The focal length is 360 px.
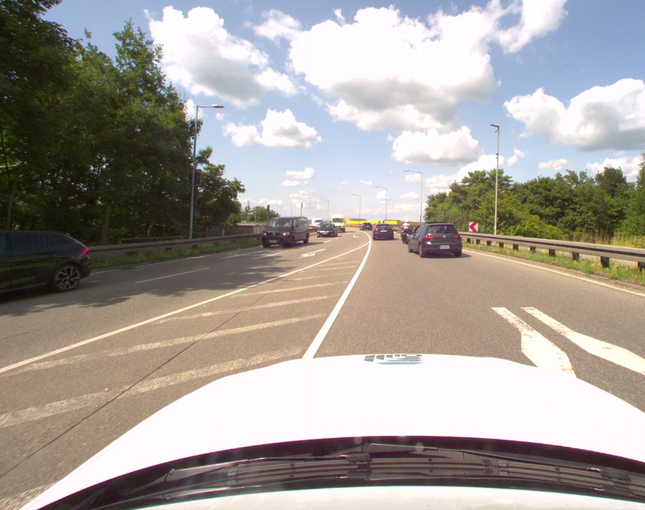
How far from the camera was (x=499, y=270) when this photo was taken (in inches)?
398

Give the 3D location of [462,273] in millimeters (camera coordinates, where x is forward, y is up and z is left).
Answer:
(9806, -536, -4053)

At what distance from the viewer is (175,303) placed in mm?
7837

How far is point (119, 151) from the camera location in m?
17.8

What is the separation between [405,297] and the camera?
7077 mm

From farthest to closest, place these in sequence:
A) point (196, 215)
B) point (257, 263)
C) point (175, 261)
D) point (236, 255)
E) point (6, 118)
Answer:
1. point (196, 215)
2. point (236, 255)
3. point (175, 261)
4. point (257, 263)
5. point (6, 118)

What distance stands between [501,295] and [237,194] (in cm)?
2678

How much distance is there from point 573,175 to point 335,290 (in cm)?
5144

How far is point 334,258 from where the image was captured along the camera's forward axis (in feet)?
50.3

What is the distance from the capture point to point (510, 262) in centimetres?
1201

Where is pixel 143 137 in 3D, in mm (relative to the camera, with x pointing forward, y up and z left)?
(16430, 5003, 7380)

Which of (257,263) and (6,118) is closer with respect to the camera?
(6,118)

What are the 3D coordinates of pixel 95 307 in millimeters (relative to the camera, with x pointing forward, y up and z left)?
(7764, -911, 4133)

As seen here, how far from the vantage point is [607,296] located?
6.30 meters

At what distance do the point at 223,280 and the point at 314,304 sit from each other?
4.34m

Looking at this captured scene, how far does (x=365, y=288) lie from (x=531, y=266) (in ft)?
21.1

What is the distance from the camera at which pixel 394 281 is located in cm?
892

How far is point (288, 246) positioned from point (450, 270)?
15.1 metres

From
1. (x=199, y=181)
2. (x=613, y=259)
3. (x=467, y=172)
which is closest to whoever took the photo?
(x=613, y=259)

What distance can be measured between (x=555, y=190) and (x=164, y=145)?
132 feet

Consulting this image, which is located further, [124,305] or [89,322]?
[124,305]

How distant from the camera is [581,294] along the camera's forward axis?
6.49m

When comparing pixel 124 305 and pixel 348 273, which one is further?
pixel 348 273
